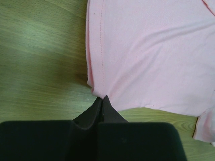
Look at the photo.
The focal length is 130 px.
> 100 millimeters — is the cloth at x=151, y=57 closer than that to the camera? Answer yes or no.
No.
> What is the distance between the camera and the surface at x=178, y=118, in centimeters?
It's about 32.8 centimeters away.
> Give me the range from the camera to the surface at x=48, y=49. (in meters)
0.172 meters, roughly.
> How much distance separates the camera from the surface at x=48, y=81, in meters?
0.179 meters, roughly.
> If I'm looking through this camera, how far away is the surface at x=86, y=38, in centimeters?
18.4 centimeters, roughly.
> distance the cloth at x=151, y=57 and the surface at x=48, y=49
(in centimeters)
It comes to 17.9 centimeters.
